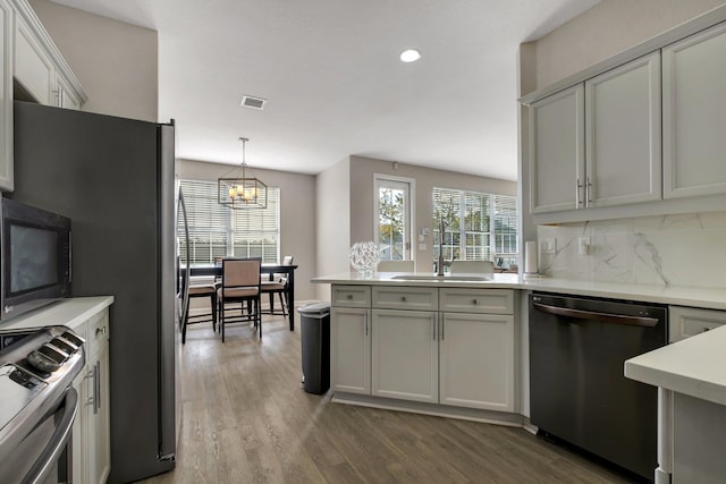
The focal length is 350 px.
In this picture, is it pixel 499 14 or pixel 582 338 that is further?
pixel 499 14

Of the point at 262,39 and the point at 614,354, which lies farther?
the point at 262,39

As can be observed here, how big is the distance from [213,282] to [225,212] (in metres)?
1.35

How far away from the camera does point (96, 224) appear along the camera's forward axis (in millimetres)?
1618

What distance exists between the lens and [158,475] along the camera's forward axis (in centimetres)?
166

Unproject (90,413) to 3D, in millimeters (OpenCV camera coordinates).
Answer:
(-1033, 649, 1314)

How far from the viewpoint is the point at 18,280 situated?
1.14 metres

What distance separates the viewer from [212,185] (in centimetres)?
609

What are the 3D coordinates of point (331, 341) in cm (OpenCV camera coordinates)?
(-22, 72, 250)

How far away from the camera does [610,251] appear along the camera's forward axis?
212 centimetres

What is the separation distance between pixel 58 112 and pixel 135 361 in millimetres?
1183

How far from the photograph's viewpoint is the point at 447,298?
222 cm

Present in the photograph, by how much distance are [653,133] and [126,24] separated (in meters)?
3.25

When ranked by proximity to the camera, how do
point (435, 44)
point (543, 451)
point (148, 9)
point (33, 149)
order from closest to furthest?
point (33, 149)
point (543, 451)
point (148, 9)
point (435, 44)

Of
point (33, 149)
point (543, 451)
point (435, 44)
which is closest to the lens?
point (33, 149)

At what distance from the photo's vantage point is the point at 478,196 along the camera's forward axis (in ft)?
24.6

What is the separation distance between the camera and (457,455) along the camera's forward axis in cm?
182

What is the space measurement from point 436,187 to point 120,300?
5926 millimetres

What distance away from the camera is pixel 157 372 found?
1676 mm

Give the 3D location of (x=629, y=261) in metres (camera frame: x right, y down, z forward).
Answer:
(1.56, 0.11, 2.03)

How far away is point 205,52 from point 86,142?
150cm

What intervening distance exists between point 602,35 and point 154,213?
282 centimetres
